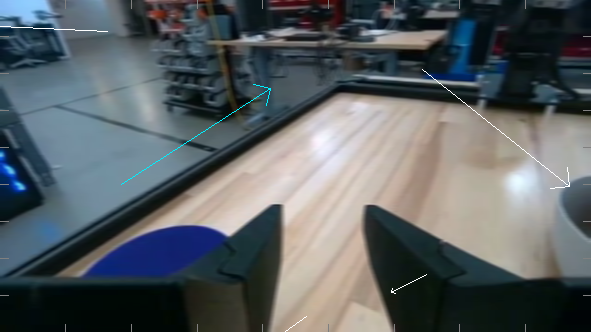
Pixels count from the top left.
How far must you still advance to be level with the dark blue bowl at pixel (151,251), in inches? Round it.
roughly 4 inches
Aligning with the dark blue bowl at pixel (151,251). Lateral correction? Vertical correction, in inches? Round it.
5 inches left; 4 inches down
